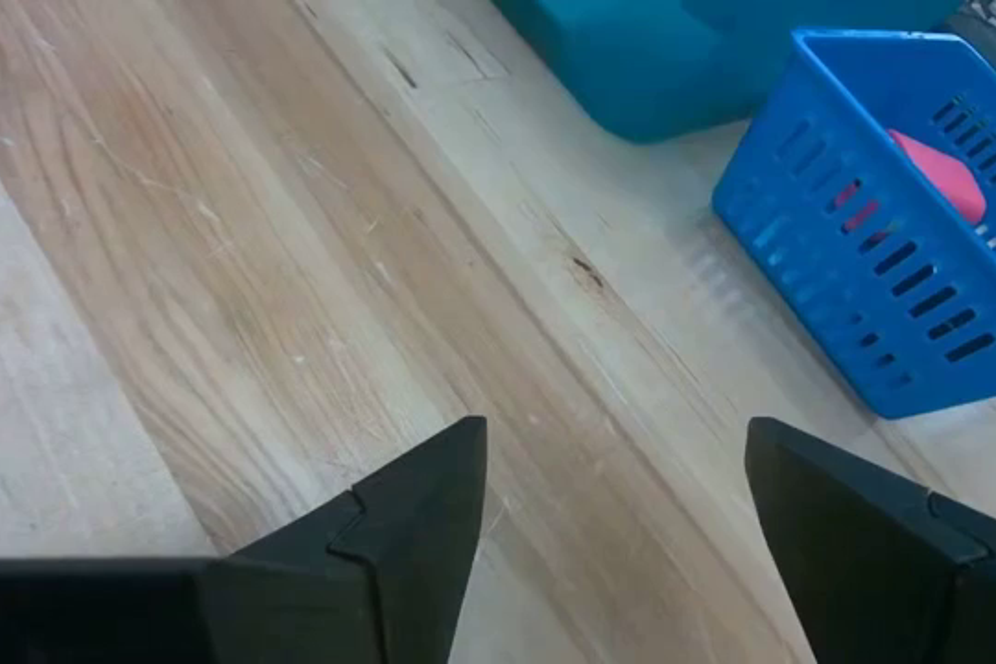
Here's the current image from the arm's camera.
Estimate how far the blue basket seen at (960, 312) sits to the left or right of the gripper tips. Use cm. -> Right: 8.8 cm.
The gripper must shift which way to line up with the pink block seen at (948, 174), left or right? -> Right.
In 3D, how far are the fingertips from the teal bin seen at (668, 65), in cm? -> 12.0 cm.
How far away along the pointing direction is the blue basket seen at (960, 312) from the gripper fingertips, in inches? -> 1.8 in.
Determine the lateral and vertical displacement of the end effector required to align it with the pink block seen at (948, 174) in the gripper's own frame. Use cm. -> Right: 13.3 cm / up: 3.4 cm.
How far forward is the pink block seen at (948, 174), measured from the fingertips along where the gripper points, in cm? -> 13.4 cm.
